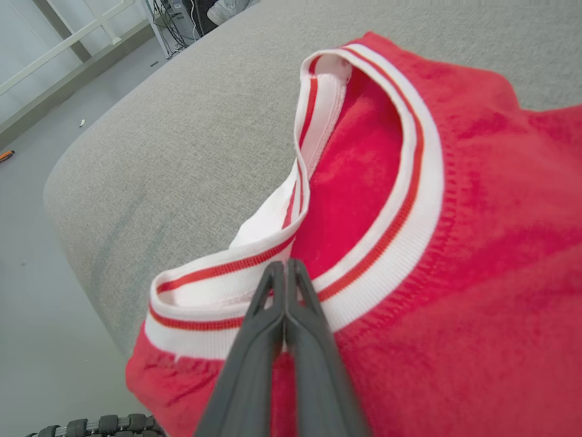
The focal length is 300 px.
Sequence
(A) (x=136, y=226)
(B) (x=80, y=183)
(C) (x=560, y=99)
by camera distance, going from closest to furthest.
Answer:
(C) (x=560, y=99) → (A) (x=136, y=226) → (B) (x=80, y=183)

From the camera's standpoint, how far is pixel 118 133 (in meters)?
0.325

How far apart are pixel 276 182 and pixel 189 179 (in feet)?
0.249

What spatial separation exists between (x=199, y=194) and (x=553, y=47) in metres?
0.247

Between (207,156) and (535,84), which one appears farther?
(207,156)

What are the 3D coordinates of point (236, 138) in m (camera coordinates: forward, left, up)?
(0.232, 0.043, 0.063)

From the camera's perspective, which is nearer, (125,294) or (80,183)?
(125,294)

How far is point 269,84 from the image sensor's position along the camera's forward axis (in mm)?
272

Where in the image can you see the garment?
(498,212)

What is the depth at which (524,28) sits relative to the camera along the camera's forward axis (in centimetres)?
20.9

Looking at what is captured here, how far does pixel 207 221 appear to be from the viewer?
0.605 feet

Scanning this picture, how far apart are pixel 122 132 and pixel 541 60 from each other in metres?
0.373

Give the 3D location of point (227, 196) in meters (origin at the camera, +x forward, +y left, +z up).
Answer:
(0.192, 0.041, 0.014)

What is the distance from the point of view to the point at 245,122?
242mm

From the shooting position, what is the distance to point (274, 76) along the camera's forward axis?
0.913ft

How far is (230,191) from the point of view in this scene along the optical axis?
0.194m

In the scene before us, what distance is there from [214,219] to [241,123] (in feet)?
0.326

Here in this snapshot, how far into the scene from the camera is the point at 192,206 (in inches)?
7.82
